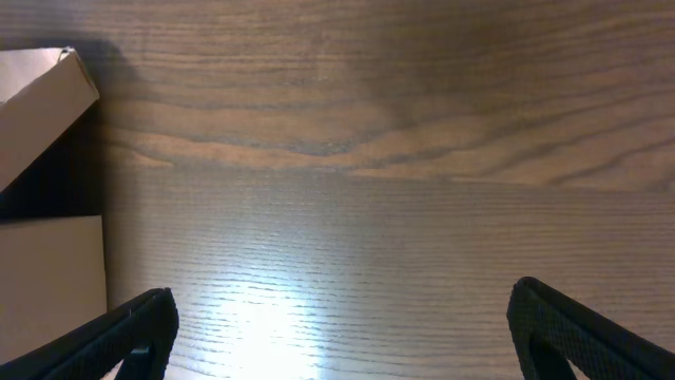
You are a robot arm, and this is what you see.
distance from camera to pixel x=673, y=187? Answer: 23.3 cm
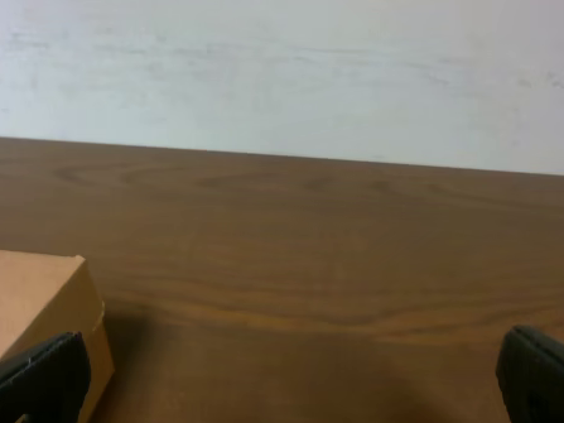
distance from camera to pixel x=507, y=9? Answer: 49.6 cm
